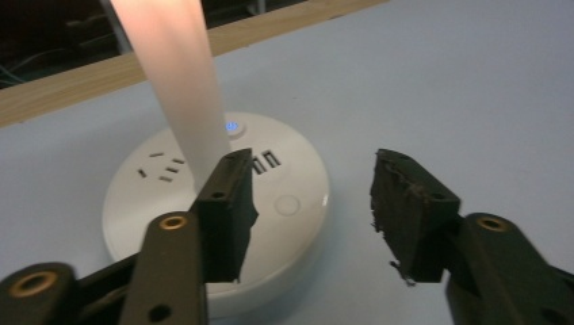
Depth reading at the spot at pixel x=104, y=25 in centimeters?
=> 150.7 cm
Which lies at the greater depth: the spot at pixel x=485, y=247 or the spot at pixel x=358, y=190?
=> the spot at pixel x=358, y=190
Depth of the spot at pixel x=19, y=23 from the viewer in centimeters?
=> 128.9 cm
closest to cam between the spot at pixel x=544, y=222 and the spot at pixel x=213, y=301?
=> the spot at pixel x=213, y=301
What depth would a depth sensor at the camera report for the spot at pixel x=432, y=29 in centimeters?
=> 32.0 cm
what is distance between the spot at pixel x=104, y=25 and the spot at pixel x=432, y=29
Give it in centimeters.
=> 171.3 cm
